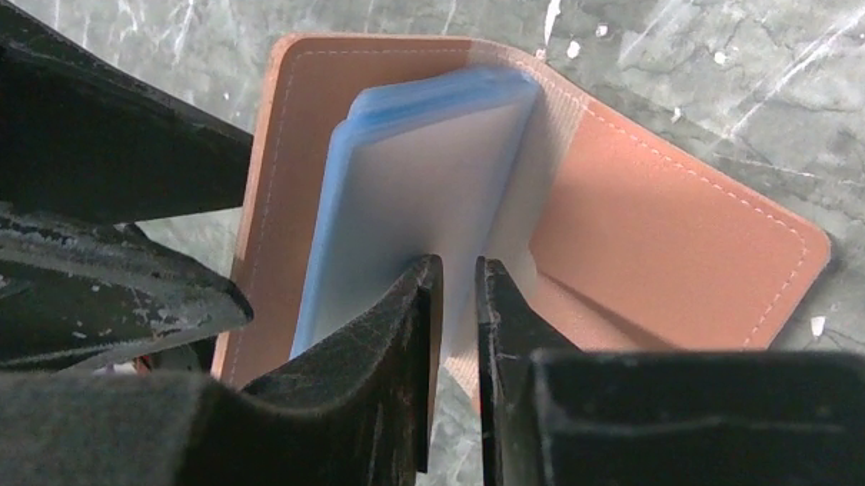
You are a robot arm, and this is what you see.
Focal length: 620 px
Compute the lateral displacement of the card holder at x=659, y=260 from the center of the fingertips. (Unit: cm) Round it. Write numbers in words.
right: five centimetres
